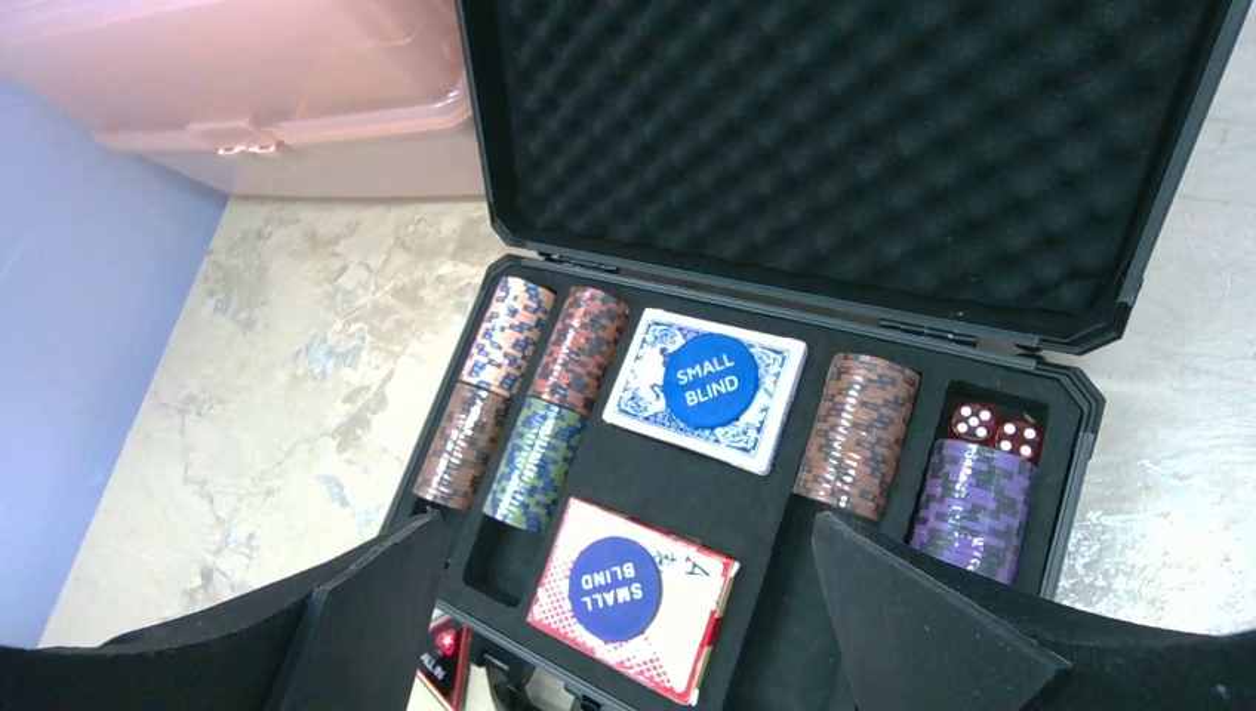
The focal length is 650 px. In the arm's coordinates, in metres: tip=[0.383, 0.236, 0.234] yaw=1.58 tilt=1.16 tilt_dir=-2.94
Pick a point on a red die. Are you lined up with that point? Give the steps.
Red die: at (975, 422)
Where the gripper would land if lowered vertically: (789, 572)
Error right in the image ≈ 0.090 m
Error up in the image ≈ 0.058 m
Image right, in the arm's axes = (cos(yaw), sin(yaw)) = (cos(1.58), sin(1.58)) = (-0.009, 1.000)
Image up, in the arm's axes = (-sin(yaw), cos(yaw)) = (-1.000, -0.009)
Move = error right × image right + error up × image up = 0.090 × (-0.009, 1.000) + 0.058 × (-1.000, -0.009) = (-0.059, 0.089) m
Goal = tip + move = (0.383, 0.236) + (-0.059, 0.089) = (0.324, 0.325) m
Length of the move = √((-0.059)² + 0.089²) = 0.107 m
Lined up (within 0.02 m)? 0.107 ≥ 0.02, so no
